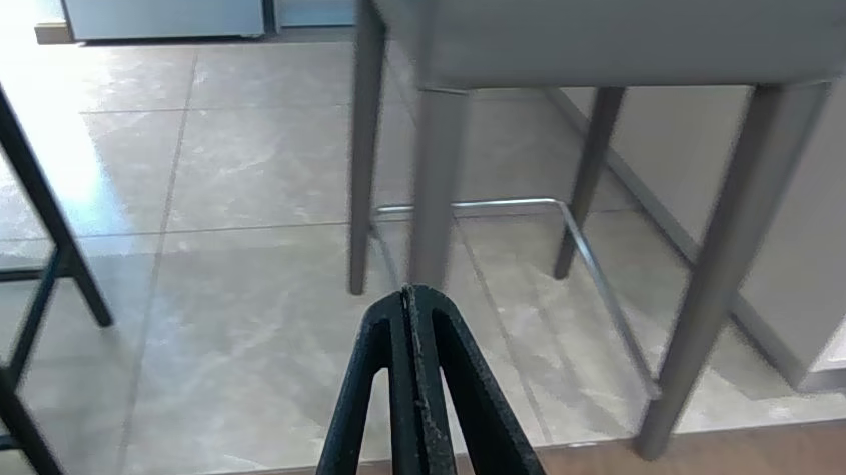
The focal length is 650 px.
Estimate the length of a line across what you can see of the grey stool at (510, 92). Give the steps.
True size: about 57.5 cm
Edge pixels: (357, 21), (772, 216)
Apparent size = sqrt((772 - 357)^2 + (216 - 21)^2) = 459 px
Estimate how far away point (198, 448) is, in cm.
93.7
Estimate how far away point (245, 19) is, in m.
2.15
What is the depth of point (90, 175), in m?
1.52
